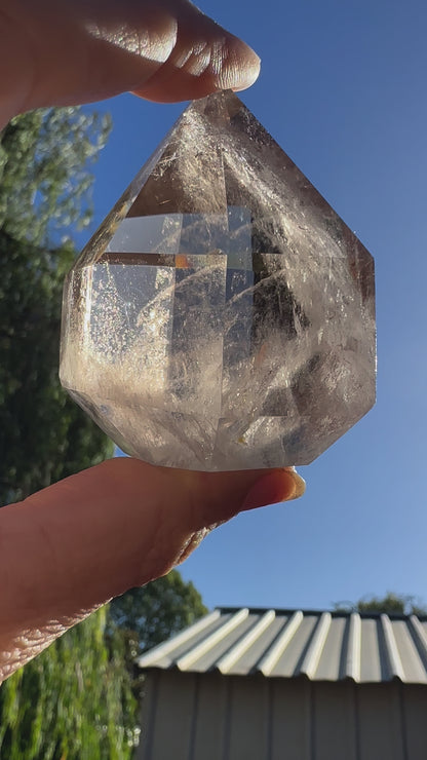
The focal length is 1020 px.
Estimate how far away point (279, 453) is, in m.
0.205
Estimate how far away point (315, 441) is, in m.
0.210
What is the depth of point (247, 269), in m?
0.197
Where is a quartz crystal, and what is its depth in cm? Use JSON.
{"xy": [221, 305], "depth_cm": 19.4}
